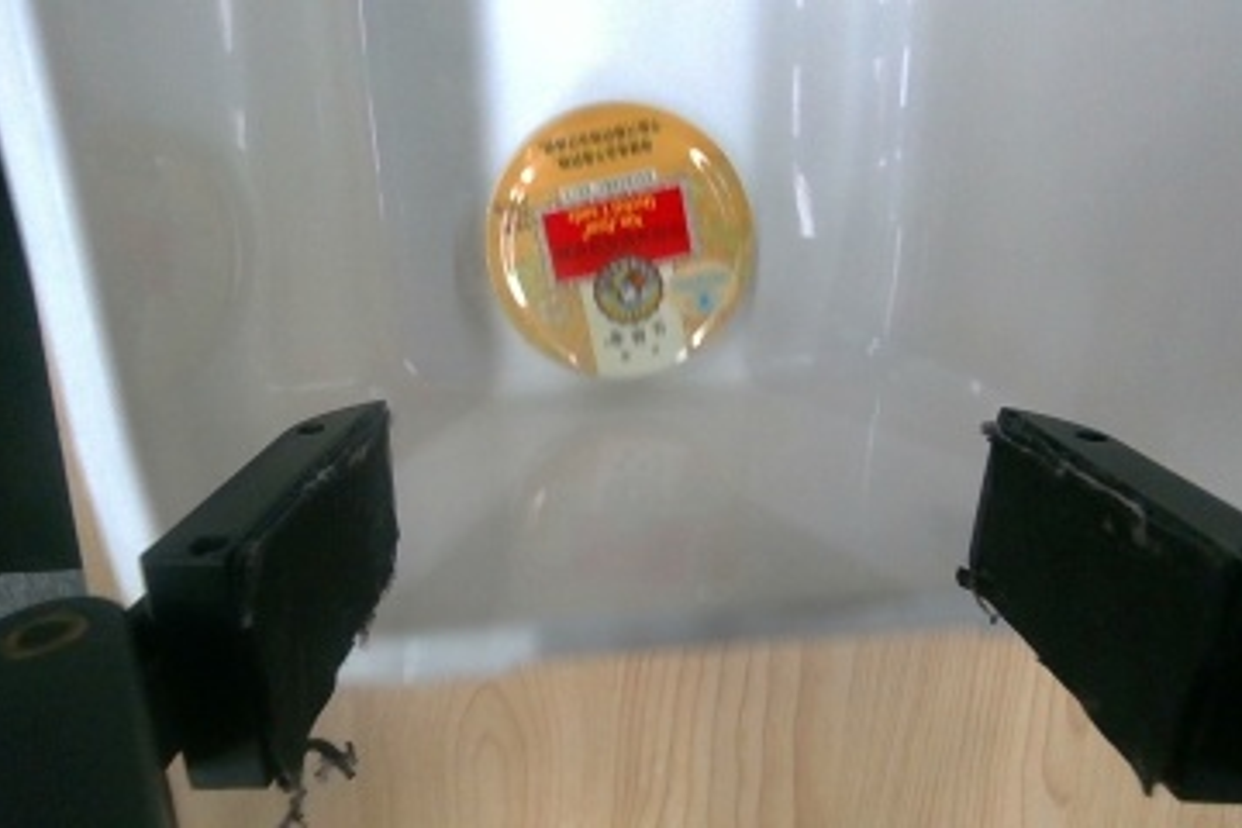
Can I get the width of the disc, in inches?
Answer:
Something like 2.9 inches.
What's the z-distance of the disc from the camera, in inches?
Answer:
Close to 8.0 inches.
